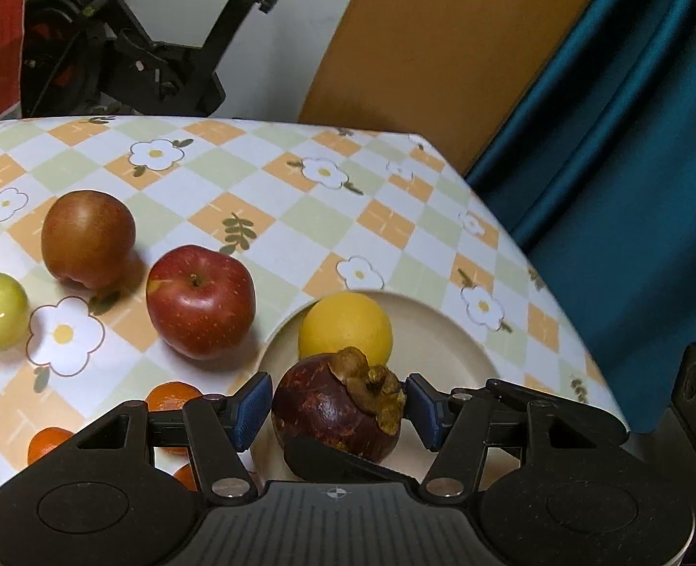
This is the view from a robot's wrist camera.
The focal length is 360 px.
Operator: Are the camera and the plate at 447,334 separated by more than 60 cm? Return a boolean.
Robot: false
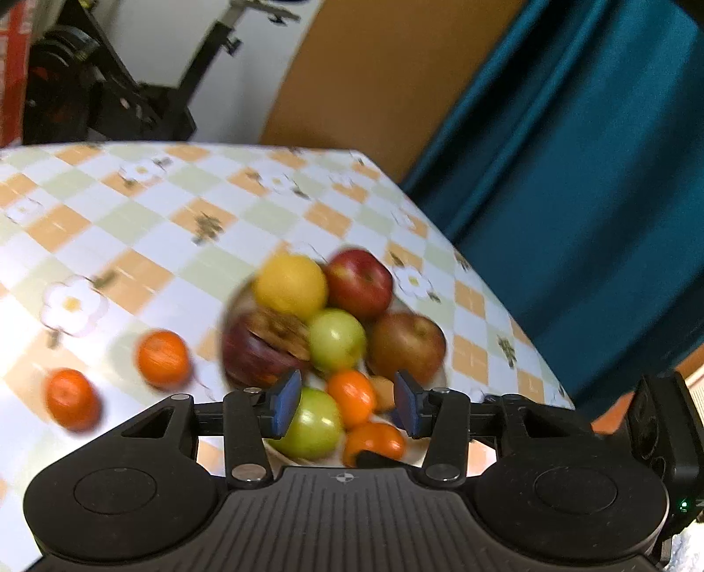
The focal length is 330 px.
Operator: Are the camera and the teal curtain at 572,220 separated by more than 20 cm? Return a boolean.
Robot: true
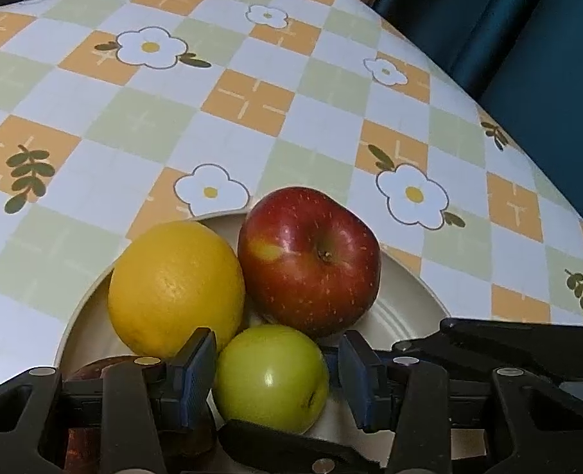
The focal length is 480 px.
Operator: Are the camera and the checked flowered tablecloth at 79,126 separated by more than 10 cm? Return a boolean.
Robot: true
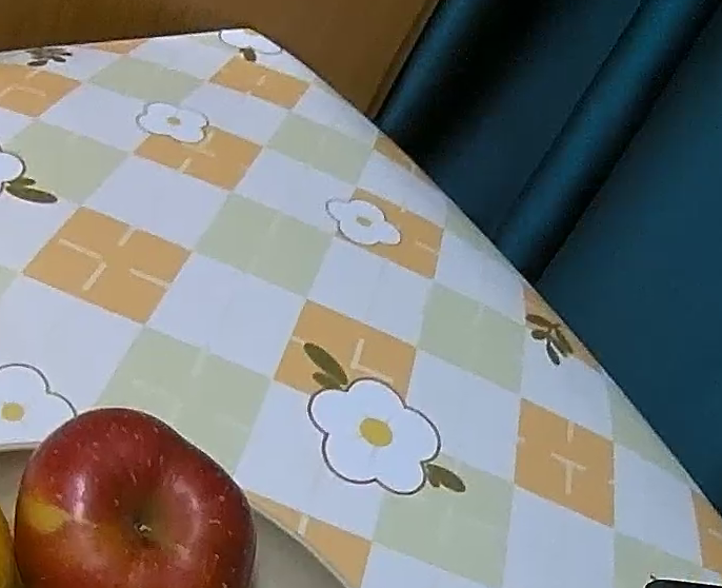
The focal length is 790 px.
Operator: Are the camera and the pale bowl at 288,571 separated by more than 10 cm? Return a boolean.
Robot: true
